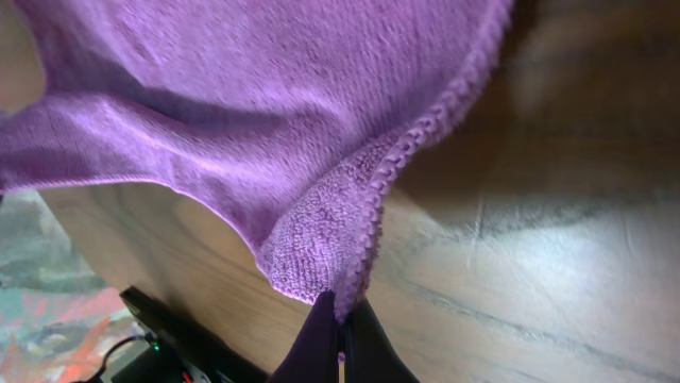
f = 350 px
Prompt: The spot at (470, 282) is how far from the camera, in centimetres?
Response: That's 10.8 centimetres.

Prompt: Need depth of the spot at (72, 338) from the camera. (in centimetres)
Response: Somewhere near 103.6 centimetres.

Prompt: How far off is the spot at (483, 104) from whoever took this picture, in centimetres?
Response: Roughly 8.0 centimetres.

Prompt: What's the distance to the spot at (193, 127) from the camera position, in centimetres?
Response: Roughly 15.8 centimetres.

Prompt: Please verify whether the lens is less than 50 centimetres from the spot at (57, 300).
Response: No

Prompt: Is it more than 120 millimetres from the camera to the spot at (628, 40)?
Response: No

